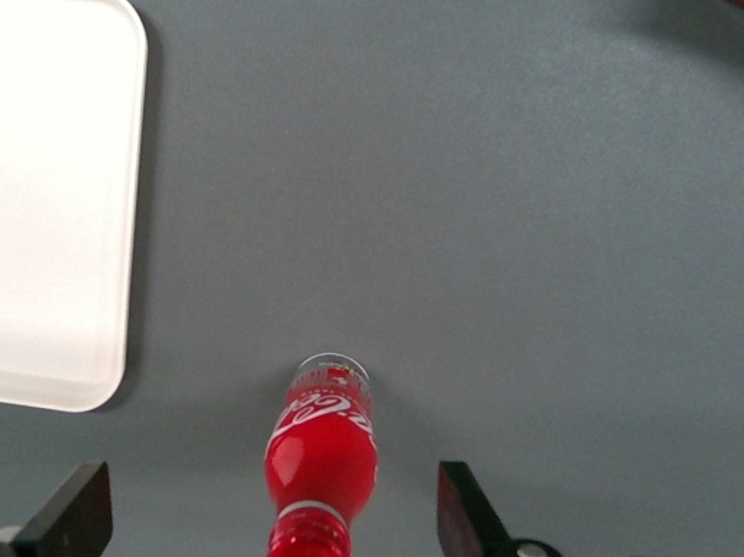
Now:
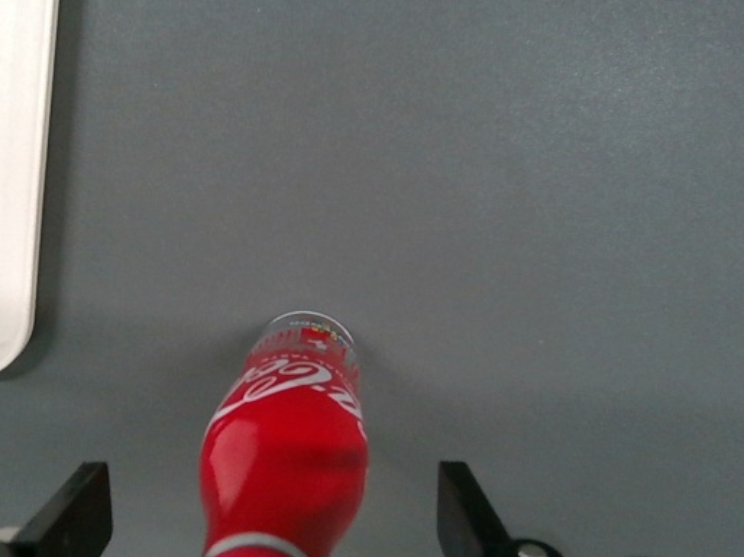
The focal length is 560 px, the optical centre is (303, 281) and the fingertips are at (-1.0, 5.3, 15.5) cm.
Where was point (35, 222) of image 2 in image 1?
[126, 293]
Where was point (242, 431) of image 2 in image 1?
[293, 444]
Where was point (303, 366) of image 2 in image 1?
[330, 398]
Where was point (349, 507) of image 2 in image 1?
[364, 493]
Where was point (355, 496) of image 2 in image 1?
[368, 487]
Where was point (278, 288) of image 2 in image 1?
[308, 336]
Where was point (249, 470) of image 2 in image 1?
[300, 468]
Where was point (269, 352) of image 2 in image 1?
[306, 387]
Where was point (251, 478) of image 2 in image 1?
[301, 472]
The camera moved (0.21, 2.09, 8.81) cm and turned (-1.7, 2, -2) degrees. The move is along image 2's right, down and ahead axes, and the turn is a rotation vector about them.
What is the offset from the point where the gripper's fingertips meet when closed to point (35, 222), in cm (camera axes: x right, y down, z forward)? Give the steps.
In image 1: (126, 293)
Lens distortion: small
Corrected for the turn = (126, 293) rotated by (1.7, -2, 2) degrees = (104, 270)
Parallax in x = 104 - 35 = 69 px
Pixels from centre = 104 - 303 = -199 px
Depth = (focal length · move right - pixels from centre · move ahead) / parallax = (560 · 0.21 - (-199) · 8.81) / 69 = (117.6 - (-1753.19)) / 69 = 1870.79 / 69 = 27.1 cm
Right of the camera = (x - centre x) · depth / focal length = (35 - 303) · 27.1 / 560 = -13.0 cm
Down from the camera = (y - centre y) · depth / focal length = (222 - 281) · 27.1 / 560 = -2.9 cm
From the fingertips = (right, down, depth) - fingertips = (-13.0, -2.9, 27.1) - (-1.0, 5.3, 15.5) = (-12.0, -8.2, 11.6) cm
Would the fingertips close on that exact spot? no
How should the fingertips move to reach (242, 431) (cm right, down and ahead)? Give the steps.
In image 1: (293, 444)
Lens distortion: small
Corrected for the turn = (293, 444) rotated by (1.7, -2, 2) degrees = (268, 426)
Parallax in x = 268 - 242 = 26 px
Pixels from centre = 268 - 303 = -35 px
Depth = (focal length · move right - pixels from centre · move ahead) / parallax = (560 · 0.21 - (-35) · 8.81) / 26 = (117.6 - (-308.35)) / 26 = 425.95 / 26 = 16.4 cm
Right of the camera = (x - centre x) · depth / focal length = (242 - 303) · 16.4 / 560 = -1.8 cm
Down from the camera = (y - centre y) · depth / focal length = (431 - 281) · 16.4 / 560 = 4.4 cm
From the fingertips = (right, down, depth) - fingertips = (-1.8, 4.4, 16.4) - (-1.0, 5.3, 15.5) = (-0.8, -0.9, 0.9) cm
Would the fingertips close on that exact spot? maybe
